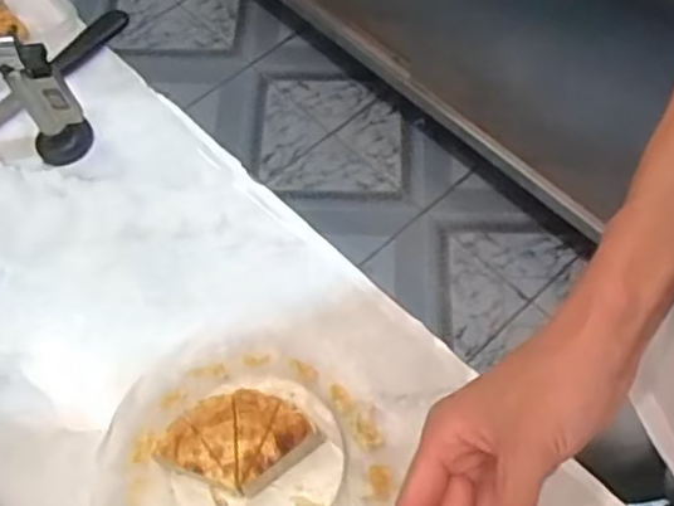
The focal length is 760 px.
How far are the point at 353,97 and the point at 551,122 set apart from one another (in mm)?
466

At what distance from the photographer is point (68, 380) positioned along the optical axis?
0.634m

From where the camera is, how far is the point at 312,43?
6.012ft

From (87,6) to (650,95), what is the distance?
1.335m

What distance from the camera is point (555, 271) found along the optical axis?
154.2 centimetres

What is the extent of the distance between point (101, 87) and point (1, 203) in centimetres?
15.2

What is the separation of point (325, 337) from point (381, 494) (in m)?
0.140

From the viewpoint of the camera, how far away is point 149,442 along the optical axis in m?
0.596

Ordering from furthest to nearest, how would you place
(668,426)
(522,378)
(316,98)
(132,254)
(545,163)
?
(316,98) → (545,163) → (132,254) → (668,426) → (522,378)

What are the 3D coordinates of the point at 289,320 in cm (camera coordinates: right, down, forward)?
(-4.1, 5.9, 65.9)

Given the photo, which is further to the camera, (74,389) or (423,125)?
(423,125)

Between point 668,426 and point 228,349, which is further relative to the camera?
point 228,349

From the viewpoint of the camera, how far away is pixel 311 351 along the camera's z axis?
0.643 meters

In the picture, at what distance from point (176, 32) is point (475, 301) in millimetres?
991

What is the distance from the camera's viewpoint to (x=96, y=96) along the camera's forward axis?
0.766 metres

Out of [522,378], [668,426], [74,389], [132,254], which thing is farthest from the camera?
[132,254]

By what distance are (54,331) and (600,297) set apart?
469 mm

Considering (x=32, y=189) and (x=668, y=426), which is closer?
(x=668, y=426)

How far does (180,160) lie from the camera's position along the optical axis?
0.728 metres

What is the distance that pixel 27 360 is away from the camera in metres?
0.643

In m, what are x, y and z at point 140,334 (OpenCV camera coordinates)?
(-0.170, 0.070, 0.658)

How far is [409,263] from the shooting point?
1.568 m

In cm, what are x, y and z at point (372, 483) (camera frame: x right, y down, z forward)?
(2.8, 17.8, 58.2)
